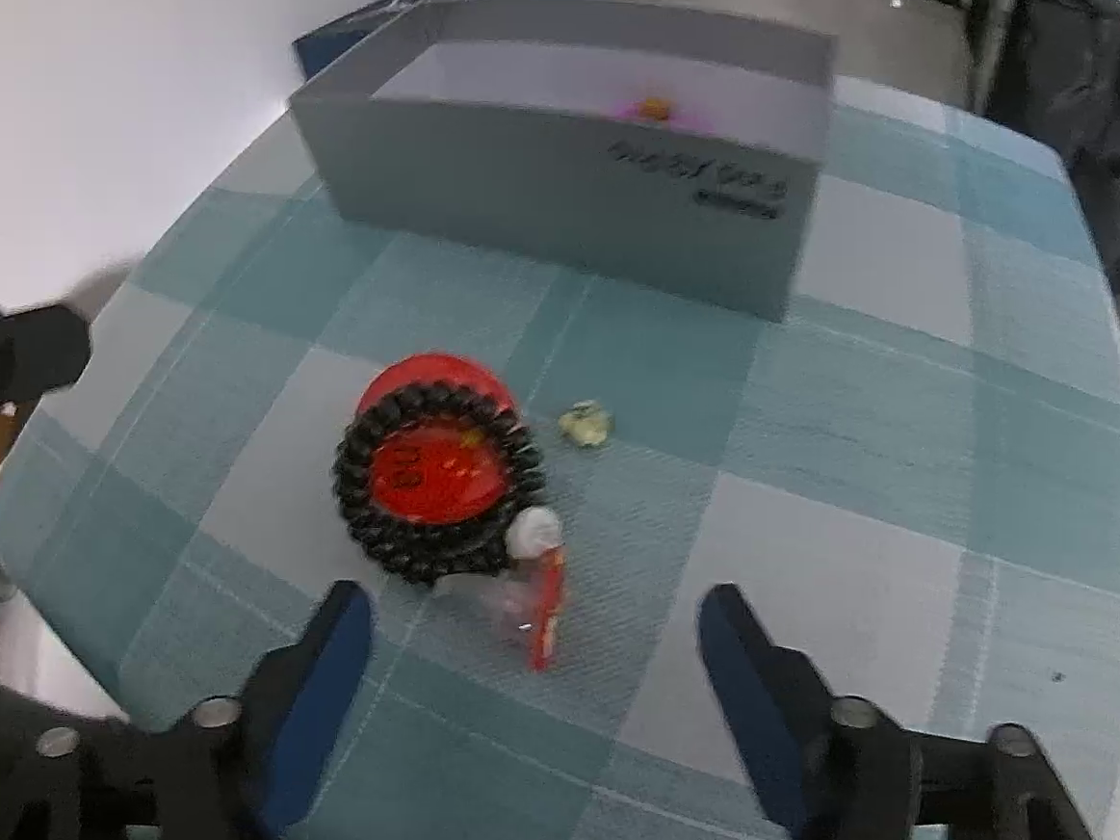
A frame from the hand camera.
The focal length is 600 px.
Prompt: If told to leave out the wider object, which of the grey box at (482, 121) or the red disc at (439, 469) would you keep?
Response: The red disc.

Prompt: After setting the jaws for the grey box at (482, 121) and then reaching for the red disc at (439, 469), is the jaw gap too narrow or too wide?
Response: Too wide.

